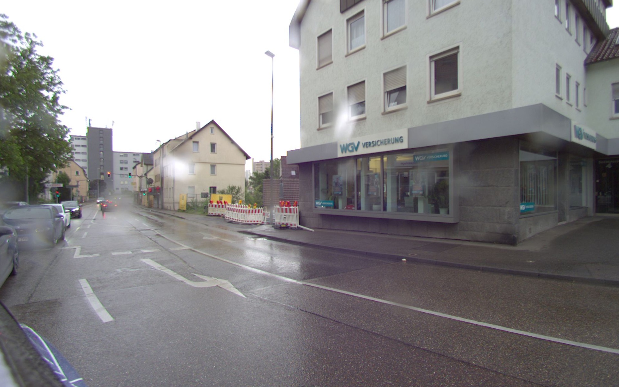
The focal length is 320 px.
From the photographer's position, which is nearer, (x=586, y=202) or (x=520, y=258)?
(x=520, y=258)

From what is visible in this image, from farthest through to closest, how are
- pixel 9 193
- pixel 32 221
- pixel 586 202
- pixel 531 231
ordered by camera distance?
pixel 9 193 → pixel 586 202 → pixel 32 221 → pixel 531 231

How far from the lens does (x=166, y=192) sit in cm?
4601

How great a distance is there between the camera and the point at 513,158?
28.8 feet

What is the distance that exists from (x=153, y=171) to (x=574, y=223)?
2604 inches

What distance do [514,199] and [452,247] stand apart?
211 cm

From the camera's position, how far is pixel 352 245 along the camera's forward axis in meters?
10.3

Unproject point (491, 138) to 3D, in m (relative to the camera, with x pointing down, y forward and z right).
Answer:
(-1.48, 9.08, 5.29)

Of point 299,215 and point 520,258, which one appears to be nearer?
point 520,258

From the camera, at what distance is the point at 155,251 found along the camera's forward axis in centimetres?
989

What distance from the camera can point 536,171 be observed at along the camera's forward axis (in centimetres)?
1301

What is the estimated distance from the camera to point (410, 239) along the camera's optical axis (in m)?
10.7

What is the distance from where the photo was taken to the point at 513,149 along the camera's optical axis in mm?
8724

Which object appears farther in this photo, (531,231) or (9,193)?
(9,193)

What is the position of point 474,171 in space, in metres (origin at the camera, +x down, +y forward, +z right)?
(-0.62, 9.54, 5.03)

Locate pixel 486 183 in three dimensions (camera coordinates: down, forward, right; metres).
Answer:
(-0.25, 9.28, 5.26)

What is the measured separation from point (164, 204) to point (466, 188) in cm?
4582

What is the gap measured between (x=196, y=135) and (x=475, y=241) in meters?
38.6

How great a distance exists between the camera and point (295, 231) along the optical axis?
593 inches

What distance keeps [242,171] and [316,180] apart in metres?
32.0

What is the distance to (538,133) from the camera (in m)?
8.09

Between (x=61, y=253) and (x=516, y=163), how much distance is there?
43.6ft

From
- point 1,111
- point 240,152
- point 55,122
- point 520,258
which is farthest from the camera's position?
point 240,152
